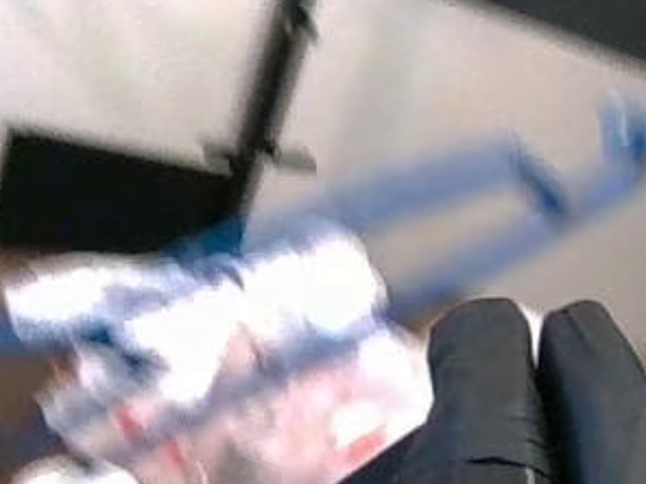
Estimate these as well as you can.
[request] What is the depth separation between pixel (527, 426) and pixel (354, 432), the farther of the two?
[reply] Approximately 38.2 cm.
[request] Camera distance of pixel (603, 448)?
[reply] Close to 7.0 cm.
[request] Estimate depth: pixel (500, 323).
[reply] That's 9.3 cm.
[request] need distance pixel (354, 432) to pixel (472, 369)
[reply] Around 38.2 cm, point to point.
[request] i need the depth for pixel (472, 369)
[reply] Depth: 8.3 cm.
[request] Could you tell me how far apart pixel (551, 376) and pixel (527, 426) really are?
[reply] 1.2 cm or so.
